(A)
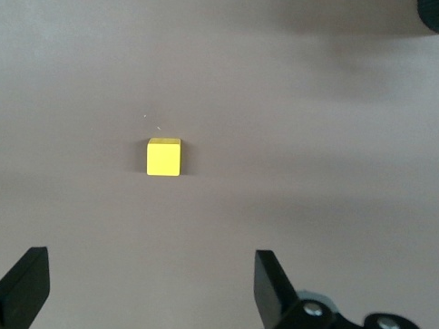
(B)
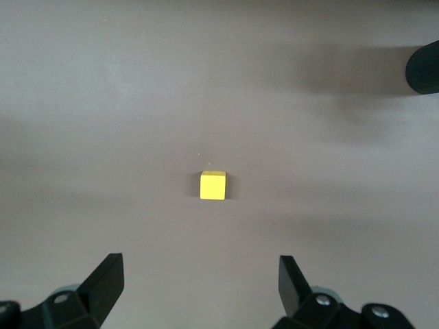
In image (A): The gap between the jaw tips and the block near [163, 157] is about 369 mm.
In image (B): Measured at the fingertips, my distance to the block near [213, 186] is 369 mm.
